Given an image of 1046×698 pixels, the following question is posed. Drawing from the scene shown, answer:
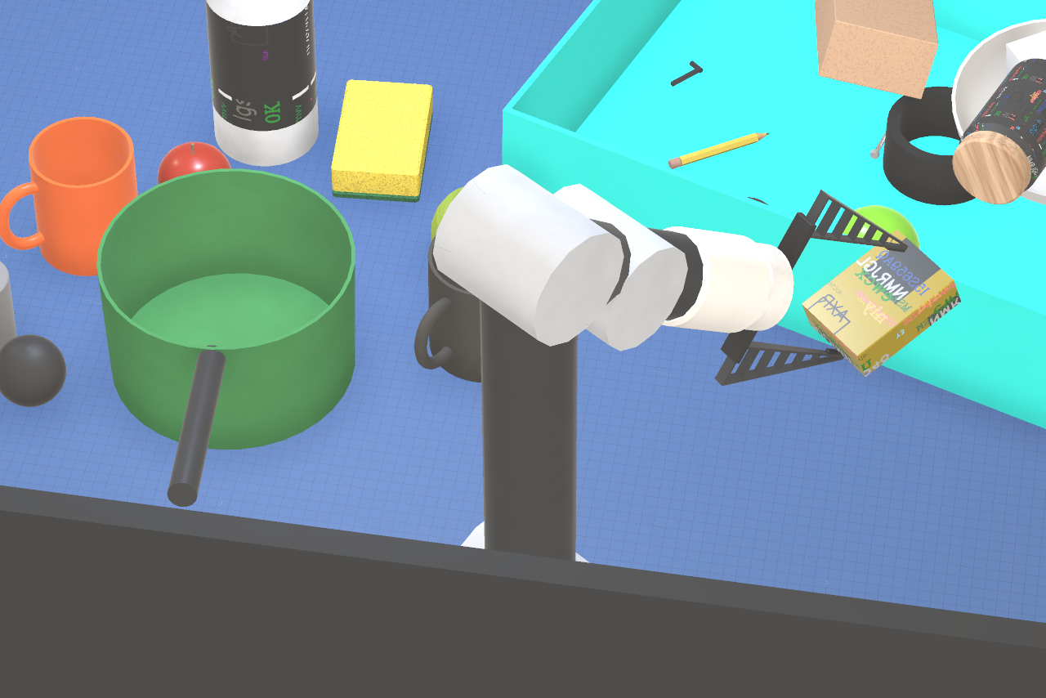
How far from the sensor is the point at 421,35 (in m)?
3.168

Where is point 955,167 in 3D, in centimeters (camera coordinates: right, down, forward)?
(34.4, -14.4, 288.4)

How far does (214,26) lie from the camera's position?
2.962m

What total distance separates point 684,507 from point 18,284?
1.918 ft

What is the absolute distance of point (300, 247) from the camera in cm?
291.5

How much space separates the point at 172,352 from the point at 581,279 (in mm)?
597

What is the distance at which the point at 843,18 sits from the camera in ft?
9.862

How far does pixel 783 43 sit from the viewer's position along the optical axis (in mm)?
3160

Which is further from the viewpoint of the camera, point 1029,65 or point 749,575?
point 1029,65

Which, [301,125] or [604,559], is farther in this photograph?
[301,125]

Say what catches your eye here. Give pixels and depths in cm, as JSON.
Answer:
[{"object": "hex key", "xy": [688, 74], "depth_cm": 312.4}, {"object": "box", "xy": [877, 43], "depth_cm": 300.7}]

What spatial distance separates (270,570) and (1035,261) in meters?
0.957

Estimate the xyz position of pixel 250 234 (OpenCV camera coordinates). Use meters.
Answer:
(-0.219, -0.092, 2.924)

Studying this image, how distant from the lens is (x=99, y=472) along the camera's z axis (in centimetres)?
280.9

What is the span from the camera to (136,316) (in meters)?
2.920

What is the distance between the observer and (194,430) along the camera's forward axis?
2.658 m

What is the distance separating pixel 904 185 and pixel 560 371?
782mm
